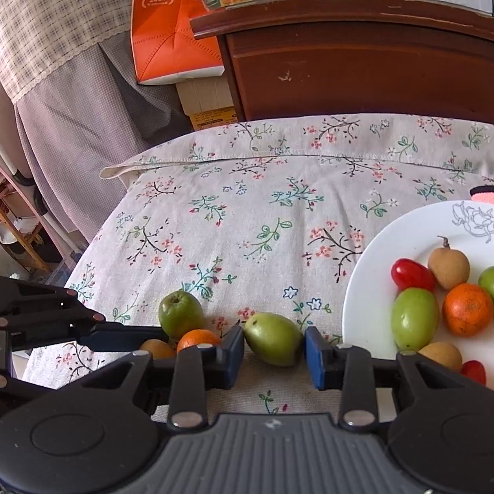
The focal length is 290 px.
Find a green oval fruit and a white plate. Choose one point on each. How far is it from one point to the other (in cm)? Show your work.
Green oval fruit: at (274, 344), depth ~ 13.3 cm
White plate: at (394, 244), depth ~ 18.7 cm
Difference across the image ~ 9.6 cm
Depth difference = 18.7 - 13.3 = 5.4 cm
Total distance = sqrt(difference across the image**2 + depth difference**2) = sqrt(9.6**2 + 5.4**2) = 11.0 cm
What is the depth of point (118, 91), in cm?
37.9
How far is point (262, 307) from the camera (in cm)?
19.0
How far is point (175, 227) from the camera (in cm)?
25.9
